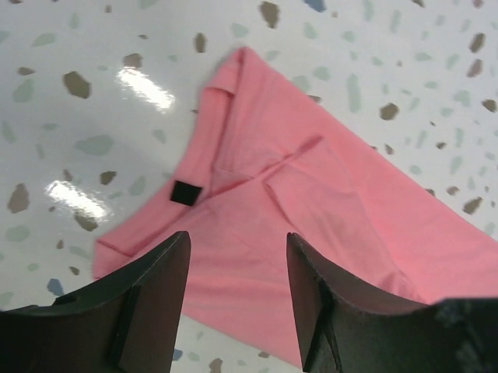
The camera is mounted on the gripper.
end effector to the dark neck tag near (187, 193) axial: 3 in
